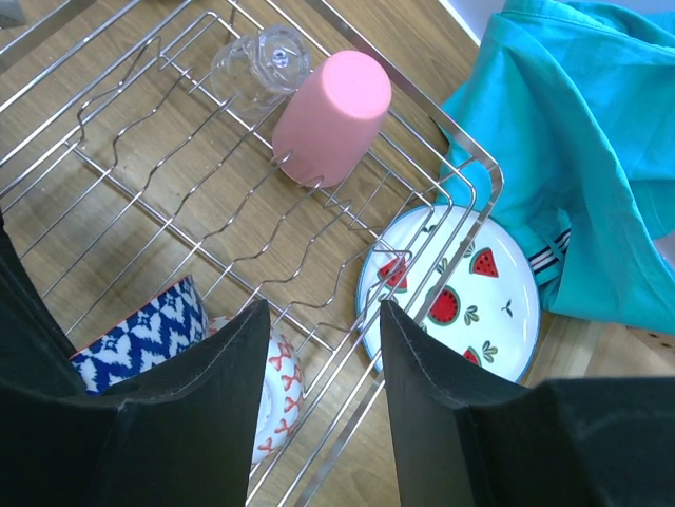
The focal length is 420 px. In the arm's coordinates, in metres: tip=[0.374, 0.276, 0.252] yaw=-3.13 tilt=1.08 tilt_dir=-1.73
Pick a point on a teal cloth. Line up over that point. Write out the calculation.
Teal cloth: at (567, 95)
Going straight down, the gripper lands at: (252, 324)
Error right in the picture ≈ 0.203 m
Error up in the picture ≈ 0.160 m
Picture right, in the arm's axes = (cos(yaw), sin(yaw)) = (cos(-3.13), sin(-3.13)) = (-1.000, -0.012)
Picture up, in the arm's axes = (-sin(yaw), cos(yaw)) = (0.012, -1.000)
Move = error right × picture right + error up × picture up = 0.203 × (-1.000, -0.012) + 0.160 × (0.012, -1.000) = (-0.201, -0.162) m
New position = tip + move = (0.374, 0.276) + (-0.201, -0.162) = (0.173, 0.114) m
Length of the move = √((-0.201)² + (-0.162)²) = 0.258 m
Lined up before moving (within 0.02 m)? 0.258 ≥ 0.02, so no
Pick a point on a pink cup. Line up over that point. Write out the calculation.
Pink cup: at (329, 126)
Going straight down, the gripper lands at: (252, 324)
Error right in the picture ≈ 0.037 m
Error up in the picture ≈ 0.136 m
Picture right, in the arm's axes = (cos(yaw), sin(yaw)) = (cos(-3.13), sin(-3.13)) = (-1.000, -0.012)
Picture up, in the arm's axes = (-sin(yaw), cos(yaw)) = (0.012, -1.000)
Move = error right × picture right + error up × picture up = 0.037 × (-1.000, -0.012) + 0.136 × (0.012, -1.000) = (-0.035, -0.136) m
New position = tip + move = (0.374, 0.276) + (-0.035, -0.136) = (0.339, 0.140) m
Length of the move = √((-0.035)² + (-0.136)²) = 0.140 m
Lined up before moving (within 0.02 m)? 0.140 ≥ 0.02, so no
